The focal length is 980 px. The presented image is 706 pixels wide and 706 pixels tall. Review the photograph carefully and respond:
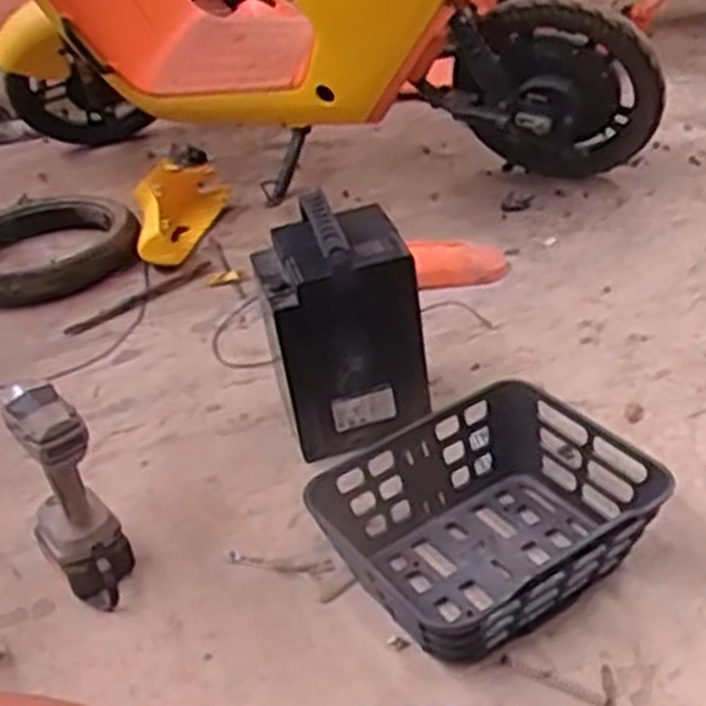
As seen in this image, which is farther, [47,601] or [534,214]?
[534,214]

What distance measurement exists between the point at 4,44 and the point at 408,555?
146.9cm

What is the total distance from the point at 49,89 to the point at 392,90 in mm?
766

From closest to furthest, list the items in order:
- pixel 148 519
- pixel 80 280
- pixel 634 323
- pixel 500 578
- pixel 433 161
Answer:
pixel 500 578 < pixel 148 519 < pixel 634 323 < pixel 80 280 < pixel 433 161

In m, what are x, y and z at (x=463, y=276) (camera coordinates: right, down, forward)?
(0.186, -0.129, 1.649)

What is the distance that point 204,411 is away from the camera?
4.645ft

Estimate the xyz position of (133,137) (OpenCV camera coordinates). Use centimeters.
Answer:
(-50.3, -49.5, 223.0)

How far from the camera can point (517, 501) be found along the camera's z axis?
1.191 meters

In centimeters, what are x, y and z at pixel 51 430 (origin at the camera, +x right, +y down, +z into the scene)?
(-30.2, 7.8, 98.0)

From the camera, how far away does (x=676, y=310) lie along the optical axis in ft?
5.009

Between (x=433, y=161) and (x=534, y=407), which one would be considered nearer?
(x=534, y=407)

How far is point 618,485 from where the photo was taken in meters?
1.132

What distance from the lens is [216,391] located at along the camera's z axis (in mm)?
1443

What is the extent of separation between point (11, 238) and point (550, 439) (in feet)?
3.873

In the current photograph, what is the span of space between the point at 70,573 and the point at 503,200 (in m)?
1.136

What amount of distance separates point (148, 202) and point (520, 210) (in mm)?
700

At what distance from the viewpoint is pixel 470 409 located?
3.923 feet

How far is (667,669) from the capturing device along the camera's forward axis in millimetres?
982

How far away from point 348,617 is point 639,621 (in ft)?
1.005

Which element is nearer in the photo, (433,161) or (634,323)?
(634,323)

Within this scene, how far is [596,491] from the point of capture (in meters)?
1.143

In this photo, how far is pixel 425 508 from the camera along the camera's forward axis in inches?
45.90

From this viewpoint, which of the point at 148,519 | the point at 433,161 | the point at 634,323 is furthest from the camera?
the point at 433,161
